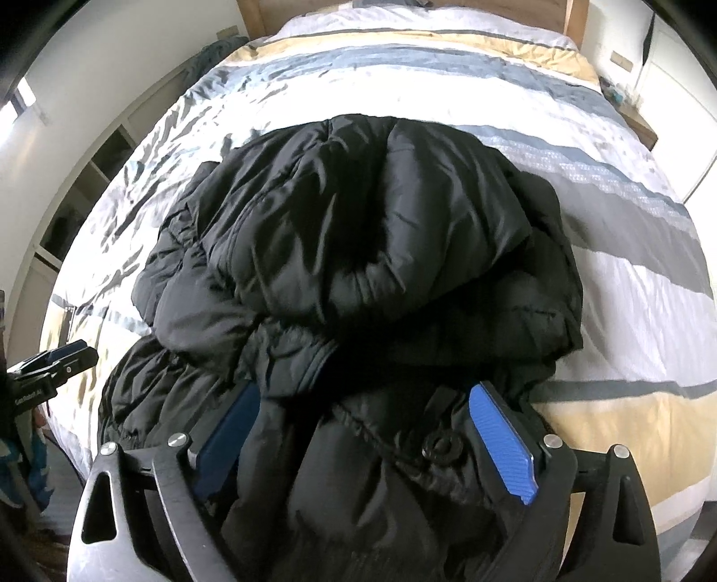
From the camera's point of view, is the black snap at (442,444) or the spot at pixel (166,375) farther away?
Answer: the spot at pixel (166,375)
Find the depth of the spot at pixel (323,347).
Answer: roughly 17.8 cm
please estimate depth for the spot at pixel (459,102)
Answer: roughly 44.7 cm
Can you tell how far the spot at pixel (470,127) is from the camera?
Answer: roughly 40.4 cm
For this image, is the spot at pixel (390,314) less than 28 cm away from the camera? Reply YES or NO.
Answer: YES
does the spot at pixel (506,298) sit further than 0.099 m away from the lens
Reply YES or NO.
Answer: YES
